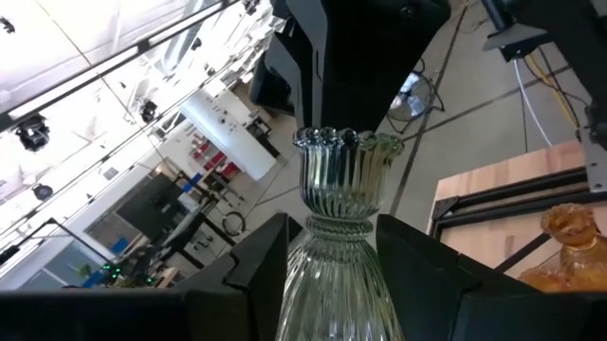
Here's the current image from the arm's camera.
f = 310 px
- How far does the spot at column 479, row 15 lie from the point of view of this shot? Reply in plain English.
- The spot at column 479, row 15 appears at a camera distance of 4.53 m.
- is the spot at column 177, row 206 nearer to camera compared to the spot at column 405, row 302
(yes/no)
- No.
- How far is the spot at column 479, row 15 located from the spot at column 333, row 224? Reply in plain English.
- The estimated distance from the spot at column 333, row 224 to the spot at column 479, row 15 is 5.65 m.
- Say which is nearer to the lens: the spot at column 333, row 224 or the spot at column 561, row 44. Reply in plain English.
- Comparing how far the spot at column 333, row 224 and the spot at column 561, row 44 are from the camera, the nearer is the spot at column 333, row 224.
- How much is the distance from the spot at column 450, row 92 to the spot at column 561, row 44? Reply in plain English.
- The straight-line distance between the spot at column 450, row 92 and the spot at column 561, row 44 is 3.45 m.
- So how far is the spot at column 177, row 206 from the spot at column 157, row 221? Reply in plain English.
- The direct distance between the spot at column 177, row 206 and the spot at column 157, row 221 works out to 0.26 m.
